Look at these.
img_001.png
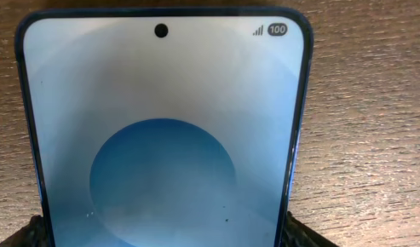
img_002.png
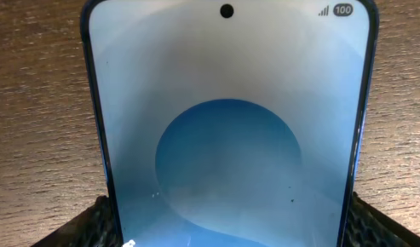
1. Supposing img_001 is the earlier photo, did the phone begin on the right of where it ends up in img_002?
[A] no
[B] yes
A
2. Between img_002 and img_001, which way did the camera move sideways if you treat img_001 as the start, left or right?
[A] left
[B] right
A
